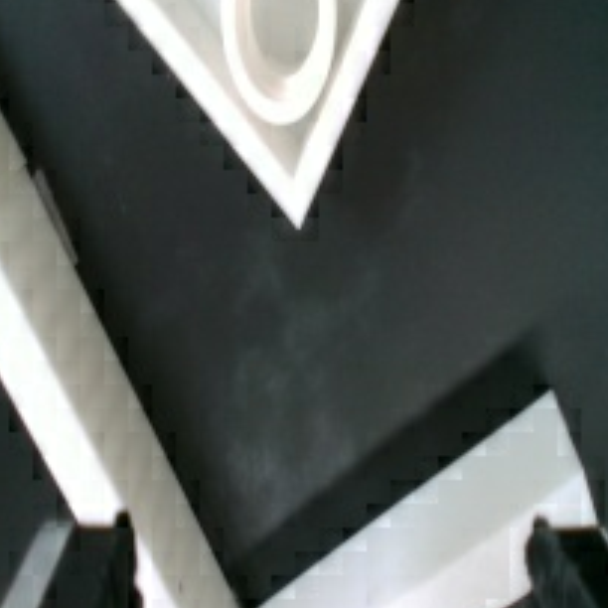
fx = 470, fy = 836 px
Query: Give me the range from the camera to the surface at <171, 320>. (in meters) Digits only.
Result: 0.194
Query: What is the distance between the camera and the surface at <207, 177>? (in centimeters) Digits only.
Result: 17.8
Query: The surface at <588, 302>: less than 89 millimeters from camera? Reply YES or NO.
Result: NO
